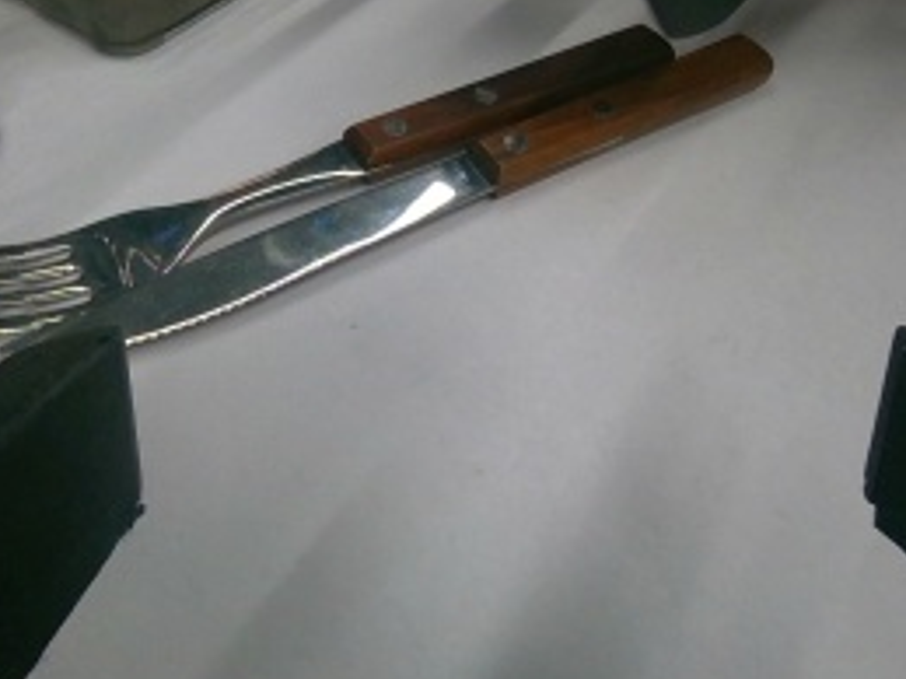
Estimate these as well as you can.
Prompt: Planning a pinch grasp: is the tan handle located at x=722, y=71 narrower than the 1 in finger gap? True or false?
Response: true

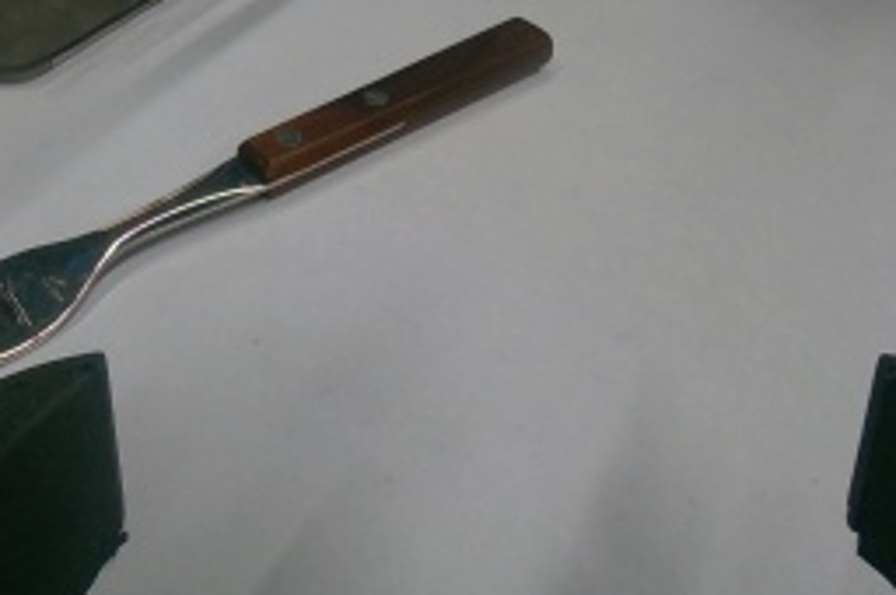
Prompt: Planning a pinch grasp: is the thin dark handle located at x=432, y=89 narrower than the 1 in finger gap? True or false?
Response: true

